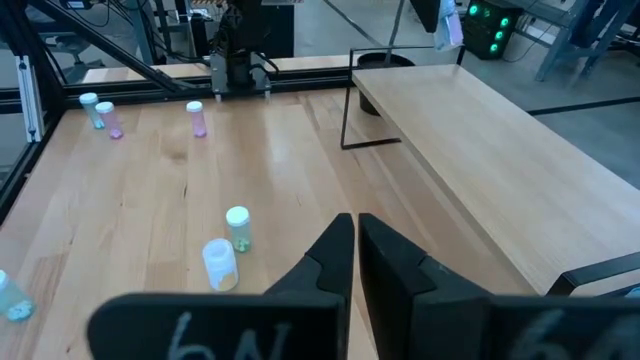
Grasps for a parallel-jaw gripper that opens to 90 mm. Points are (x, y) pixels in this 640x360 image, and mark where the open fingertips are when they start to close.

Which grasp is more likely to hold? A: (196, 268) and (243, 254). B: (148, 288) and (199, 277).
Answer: A

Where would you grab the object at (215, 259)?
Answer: [[198, 273], [243, 259]]

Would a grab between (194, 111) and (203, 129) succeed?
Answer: Yes

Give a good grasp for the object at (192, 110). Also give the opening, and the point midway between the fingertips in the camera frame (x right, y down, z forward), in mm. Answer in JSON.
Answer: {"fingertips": [[184, 122], [210, 118]], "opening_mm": 45, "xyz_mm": [-226, -106, 588]}

